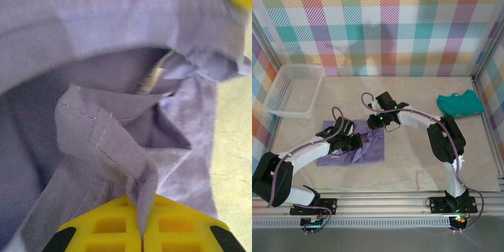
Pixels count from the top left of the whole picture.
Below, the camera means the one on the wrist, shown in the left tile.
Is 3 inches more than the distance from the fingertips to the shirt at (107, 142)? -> Yep
